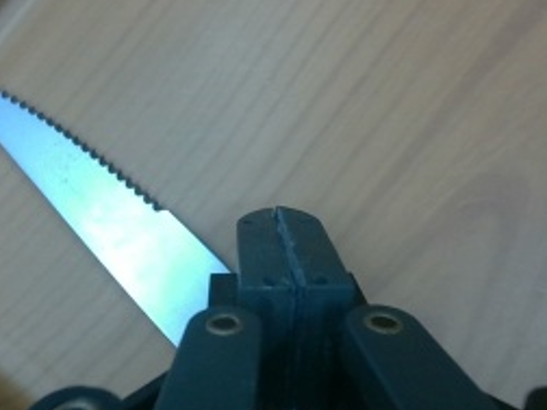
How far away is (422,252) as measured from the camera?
11.5cm

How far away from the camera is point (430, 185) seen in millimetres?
118

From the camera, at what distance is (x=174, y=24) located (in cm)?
12.9

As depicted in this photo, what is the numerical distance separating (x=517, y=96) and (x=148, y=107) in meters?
0.094

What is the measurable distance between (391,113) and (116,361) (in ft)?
0.297

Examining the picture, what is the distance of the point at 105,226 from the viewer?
0.340 feet

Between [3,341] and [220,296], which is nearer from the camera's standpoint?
[220,296]

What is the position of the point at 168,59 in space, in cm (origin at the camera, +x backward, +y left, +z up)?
(-12.6, 2.9, 3.9)

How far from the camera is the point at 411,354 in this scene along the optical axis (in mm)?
66

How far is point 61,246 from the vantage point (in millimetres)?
114

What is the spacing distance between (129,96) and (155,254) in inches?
2.04

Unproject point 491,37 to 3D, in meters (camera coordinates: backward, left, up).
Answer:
(-0.127, -0.056, 0.043)

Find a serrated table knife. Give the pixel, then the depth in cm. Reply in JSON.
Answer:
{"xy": [70, 176], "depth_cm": 11.7}

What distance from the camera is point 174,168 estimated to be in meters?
0.119

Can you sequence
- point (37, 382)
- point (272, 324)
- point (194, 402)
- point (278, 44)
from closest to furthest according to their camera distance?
point (194, 402)
point (272, 324)
point (37, 382)
point (278, 44)

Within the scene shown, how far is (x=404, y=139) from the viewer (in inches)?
4.76

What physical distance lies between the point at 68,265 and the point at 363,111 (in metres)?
0.084

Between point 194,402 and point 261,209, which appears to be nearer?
point 194,402
